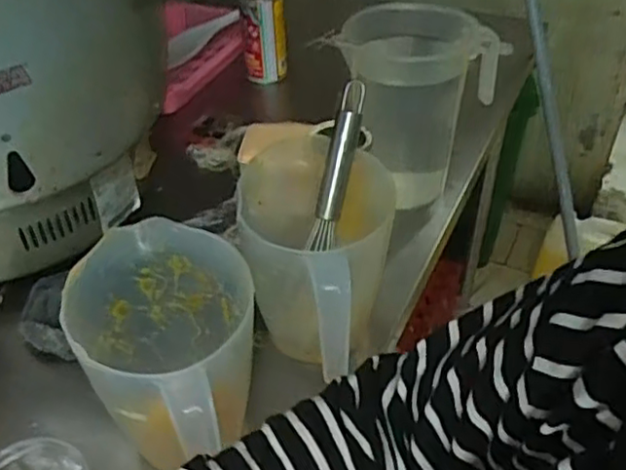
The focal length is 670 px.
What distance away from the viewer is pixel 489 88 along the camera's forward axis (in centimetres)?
86.5

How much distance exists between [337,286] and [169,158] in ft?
1.485

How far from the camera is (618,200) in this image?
2.223 meters

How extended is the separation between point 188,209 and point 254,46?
31.6 centimetres

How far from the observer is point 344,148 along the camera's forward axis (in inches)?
23.82

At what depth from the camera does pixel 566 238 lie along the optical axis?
171.7cm

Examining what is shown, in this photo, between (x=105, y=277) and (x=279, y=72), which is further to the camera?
(x=279, y=72)

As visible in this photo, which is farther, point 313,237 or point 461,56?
point 461,56

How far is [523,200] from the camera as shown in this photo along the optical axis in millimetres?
2109

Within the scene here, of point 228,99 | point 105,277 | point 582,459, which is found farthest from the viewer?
point 228,99

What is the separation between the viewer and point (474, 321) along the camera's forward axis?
35.7 cm

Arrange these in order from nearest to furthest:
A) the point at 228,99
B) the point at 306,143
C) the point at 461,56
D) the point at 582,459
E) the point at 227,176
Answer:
1. the point at 582,459
2. the point at 306,143
3. the point at 461,56
4. the point at 227,176
5. the point at 228,99

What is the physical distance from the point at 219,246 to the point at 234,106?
1.683 ft

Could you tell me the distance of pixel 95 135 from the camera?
0.643 metres

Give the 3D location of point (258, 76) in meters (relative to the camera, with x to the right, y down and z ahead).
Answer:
(-0.091, -0.263, 1.119)

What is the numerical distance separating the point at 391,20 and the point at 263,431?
587 millimetres

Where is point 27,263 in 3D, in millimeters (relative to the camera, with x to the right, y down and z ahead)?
(-316, 32, 722)

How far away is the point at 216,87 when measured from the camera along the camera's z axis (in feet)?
3.386

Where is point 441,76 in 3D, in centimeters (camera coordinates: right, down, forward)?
(14.5, -17.9, 77.4)

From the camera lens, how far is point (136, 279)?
57.8 centimetres

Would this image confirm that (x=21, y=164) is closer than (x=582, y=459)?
No

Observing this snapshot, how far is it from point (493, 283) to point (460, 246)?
1.995ft

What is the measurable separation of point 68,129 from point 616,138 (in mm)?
1875
